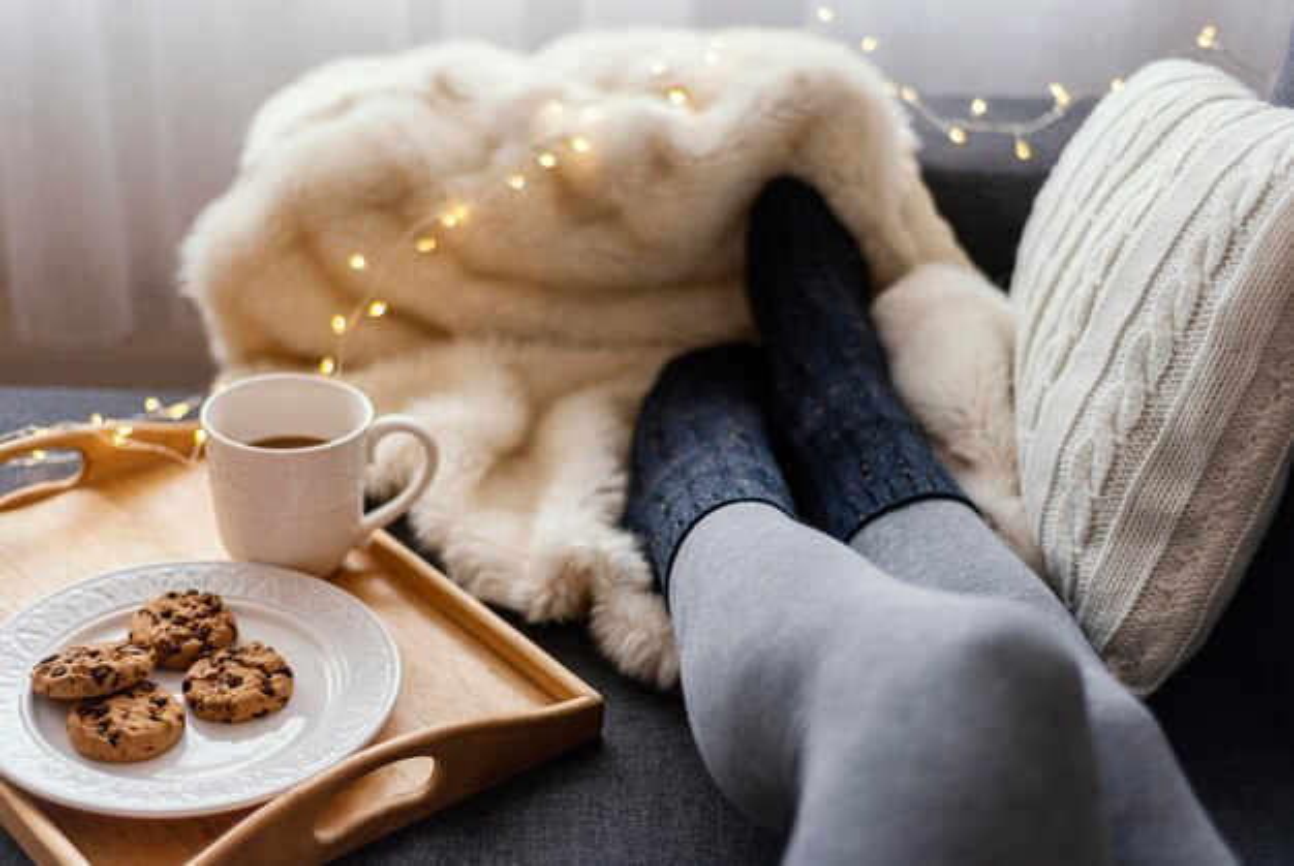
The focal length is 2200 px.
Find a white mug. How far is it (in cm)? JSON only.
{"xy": [300, 476], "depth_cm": 108.4}
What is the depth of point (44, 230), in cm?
170.6
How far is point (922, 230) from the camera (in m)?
1.388
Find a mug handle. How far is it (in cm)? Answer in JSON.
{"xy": [412, 486], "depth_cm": 116.4}
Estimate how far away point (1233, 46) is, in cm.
171.9
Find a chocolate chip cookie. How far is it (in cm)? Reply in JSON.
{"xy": [91, 670], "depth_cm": 99.1}
